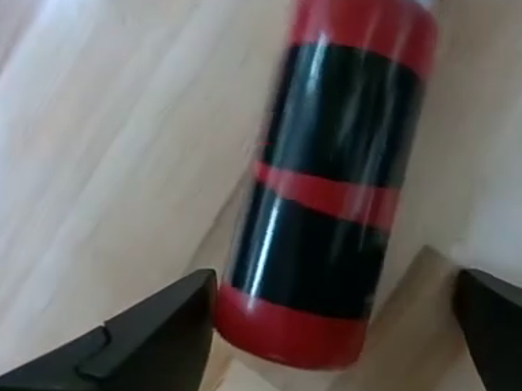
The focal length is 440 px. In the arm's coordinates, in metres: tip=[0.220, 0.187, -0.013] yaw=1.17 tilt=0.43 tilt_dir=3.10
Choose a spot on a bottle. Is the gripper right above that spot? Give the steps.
Bottle: pixel (301, 279)
Spot straight below the gripper: (341, 286)
Gap right in the image ≈ -0.005 m
Gap up in the image ≈ 0.004 m
Image right, in the arm's axes = (cos(yaw), sin(yaw)) = (cos(1.17), sin(1.17)) = (0.390, 0.921)
Image up, in the arm's axes = (-sin(yaw), cos(yaw)) = (-0.921, 0.390)
Move = gap right * image right + gap up * image up = -0.005 * (0.390, 0.921) + 0.004 * (-0.921, 0.390) = (-0.006, -0.003) m
New position = tip + move = (0.220, 0.187) + (-0.006, -0.003) = (0.214, 0.184) m
Length of the move = sqrt((-0.006)^2 + (-0.003)^2) = 0.007 m
Lined up (within 0.02 m)? 0.007 < 0.02, so yes
